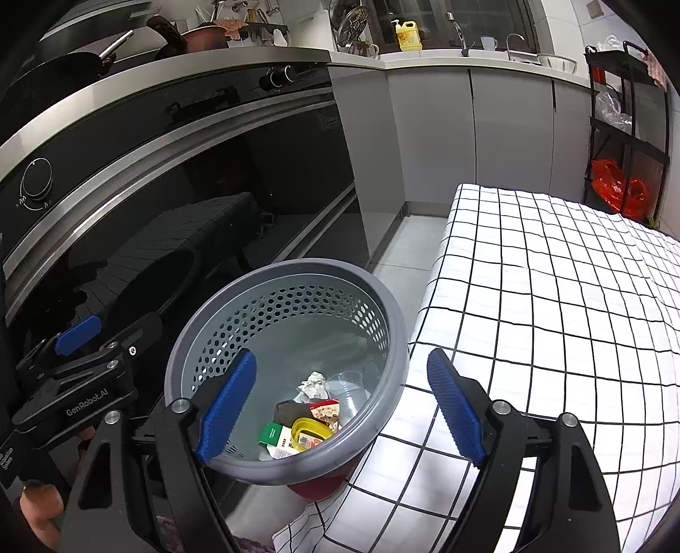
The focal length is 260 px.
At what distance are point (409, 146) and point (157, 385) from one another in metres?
1.203

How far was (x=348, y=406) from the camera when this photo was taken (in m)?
0.379

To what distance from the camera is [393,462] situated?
0.158 metres

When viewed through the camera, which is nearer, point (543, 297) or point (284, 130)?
point (543, 297)

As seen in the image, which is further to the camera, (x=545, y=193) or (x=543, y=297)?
(x=545, y=193)

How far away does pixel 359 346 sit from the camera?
363 millimetres

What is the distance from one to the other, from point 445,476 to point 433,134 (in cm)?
115.7

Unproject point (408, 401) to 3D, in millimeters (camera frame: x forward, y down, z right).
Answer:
(193, 90, 53)

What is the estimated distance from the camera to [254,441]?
0.328 m

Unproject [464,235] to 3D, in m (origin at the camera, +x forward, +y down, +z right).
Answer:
(0.343, -0.079, 0.177)

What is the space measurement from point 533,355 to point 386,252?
92.1 cm

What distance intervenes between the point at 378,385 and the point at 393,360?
2.5 centimetres

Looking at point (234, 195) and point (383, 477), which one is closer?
point (383, 477)

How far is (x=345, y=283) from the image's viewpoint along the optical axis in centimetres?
31.1

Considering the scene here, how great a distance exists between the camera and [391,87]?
84.4cm

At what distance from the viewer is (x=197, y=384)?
0.268 metres

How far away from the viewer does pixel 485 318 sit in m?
0.234

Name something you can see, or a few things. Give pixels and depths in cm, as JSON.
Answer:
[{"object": "checked tablecloth", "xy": [553, 298], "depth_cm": 22.5}]
